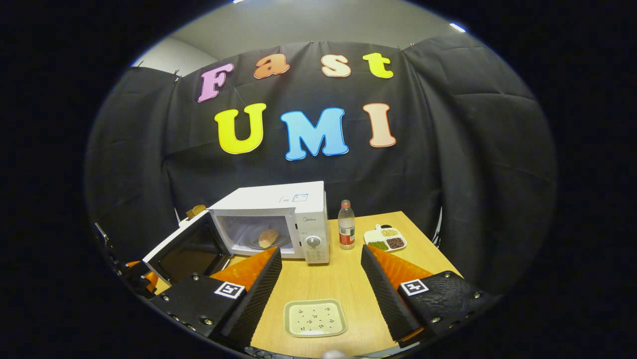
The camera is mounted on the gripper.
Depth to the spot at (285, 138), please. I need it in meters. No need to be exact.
0.82 meters
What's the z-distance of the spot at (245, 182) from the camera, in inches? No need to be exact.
34 inches
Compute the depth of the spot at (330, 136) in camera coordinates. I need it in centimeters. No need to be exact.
82 centimeters
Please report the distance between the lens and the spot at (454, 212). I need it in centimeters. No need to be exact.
63 centimeters
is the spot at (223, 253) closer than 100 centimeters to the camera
yes
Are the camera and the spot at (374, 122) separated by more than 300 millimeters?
yes
